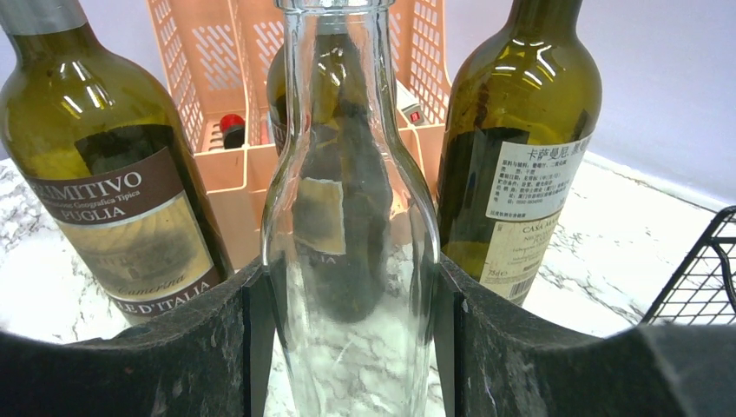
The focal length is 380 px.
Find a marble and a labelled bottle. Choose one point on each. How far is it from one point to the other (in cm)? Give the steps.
Marble: at (629, 229), depth ≈ 38.2 cm
Labelled bottle: at (525, 95), depth ≈ 16.6 cm
Gap across the image ≈ 20.9 cm
Depth gap = 38.2 − 16.6 = 21.6 cm
Total distance = √(gap across the image² + depth gap²) = √(20.9² + 21.6²) = 30.1 cm
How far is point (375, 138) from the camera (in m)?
0.10
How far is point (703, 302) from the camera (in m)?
0.31
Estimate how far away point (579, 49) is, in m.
0.16
